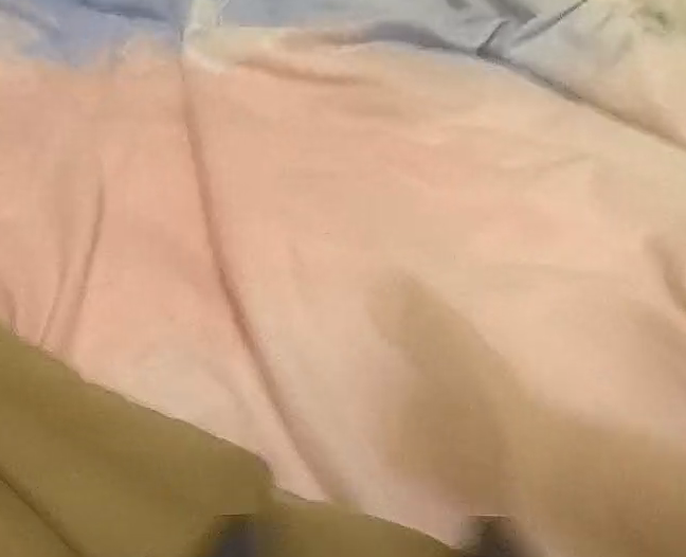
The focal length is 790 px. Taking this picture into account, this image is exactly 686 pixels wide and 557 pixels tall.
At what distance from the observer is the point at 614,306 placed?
0.870 ft

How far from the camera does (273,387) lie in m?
0.23

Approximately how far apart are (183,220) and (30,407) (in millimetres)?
116

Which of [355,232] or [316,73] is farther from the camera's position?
[316,73]

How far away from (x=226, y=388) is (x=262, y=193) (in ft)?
0.30

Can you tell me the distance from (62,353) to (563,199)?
201 mm

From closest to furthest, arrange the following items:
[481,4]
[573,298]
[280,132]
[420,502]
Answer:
[420,502] < [573,298] < [280,132] < [481,4]

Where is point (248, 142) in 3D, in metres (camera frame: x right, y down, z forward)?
(-0.038, -0.055, 0.314)

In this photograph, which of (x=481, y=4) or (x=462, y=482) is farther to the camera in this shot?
(x=481, y=4)

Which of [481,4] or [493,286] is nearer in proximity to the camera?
[493,286]

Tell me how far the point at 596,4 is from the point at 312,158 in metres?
0.22

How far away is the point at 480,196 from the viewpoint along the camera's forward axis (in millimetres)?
304

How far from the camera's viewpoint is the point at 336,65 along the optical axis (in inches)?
14.44

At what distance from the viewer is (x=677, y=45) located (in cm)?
40.7

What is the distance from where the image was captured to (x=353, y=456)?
0.21 meters

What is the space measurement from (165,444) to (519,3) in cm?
35.1

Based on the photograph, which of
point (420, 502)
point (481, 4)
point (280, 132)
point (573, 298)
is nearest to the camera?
point (420, 502)

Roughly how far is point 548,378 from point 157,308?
123 mm

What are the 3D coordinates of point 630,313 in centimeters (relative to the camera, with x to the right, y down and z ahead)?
(10.0, 1.1, 26.3)

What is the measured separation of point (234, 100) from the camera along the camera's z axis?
339 millimetres

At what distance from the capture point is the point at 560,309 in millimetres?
260

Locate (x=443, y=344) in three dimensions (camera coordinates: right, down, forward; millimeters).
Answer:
(31, 20, 241)

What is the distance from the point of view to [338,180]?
0.30 m
